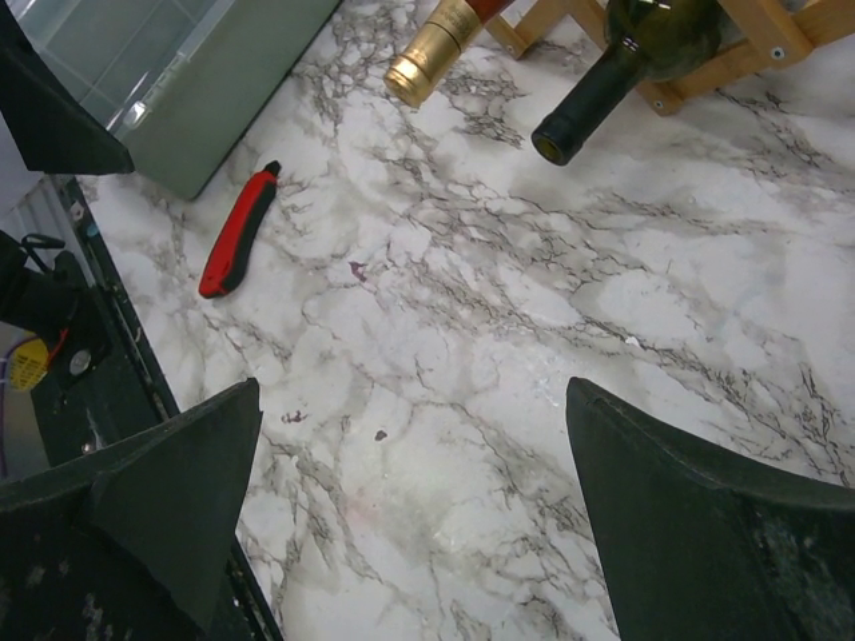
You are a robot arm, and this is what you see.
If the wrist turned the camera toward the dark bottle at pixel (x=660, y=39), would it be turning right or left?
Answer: right
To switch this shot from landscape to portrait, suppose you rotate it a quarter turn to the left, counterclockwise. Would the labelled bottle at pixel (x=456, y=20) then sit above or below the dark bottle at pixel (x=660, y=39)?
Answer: below
